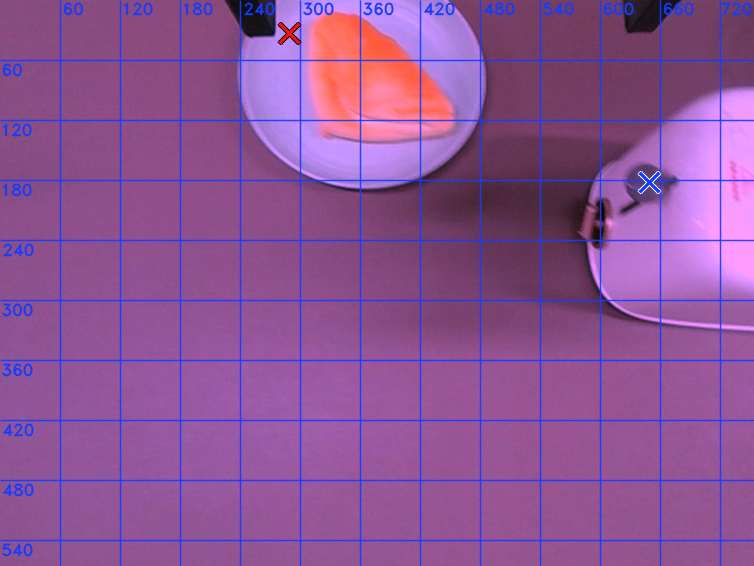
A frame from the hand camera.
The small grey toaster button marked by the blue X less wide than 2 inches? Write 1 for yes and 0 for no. 1
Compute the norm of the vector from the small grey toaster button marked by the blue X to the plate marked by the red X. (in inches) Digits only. 12.6
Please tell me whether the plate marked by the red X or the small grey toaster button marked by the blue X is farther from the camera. plate
